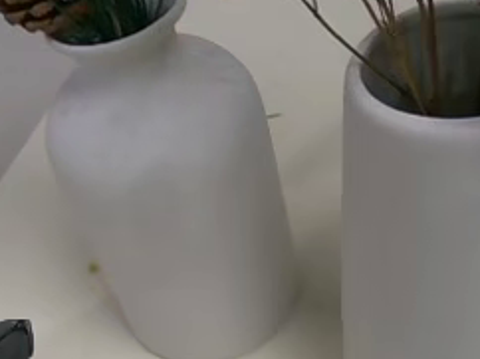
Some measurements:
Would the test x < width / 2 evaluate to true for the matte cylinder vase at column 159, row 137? yes
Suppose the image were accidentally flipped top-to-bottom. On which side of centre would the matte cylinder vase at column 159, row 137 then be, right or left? left
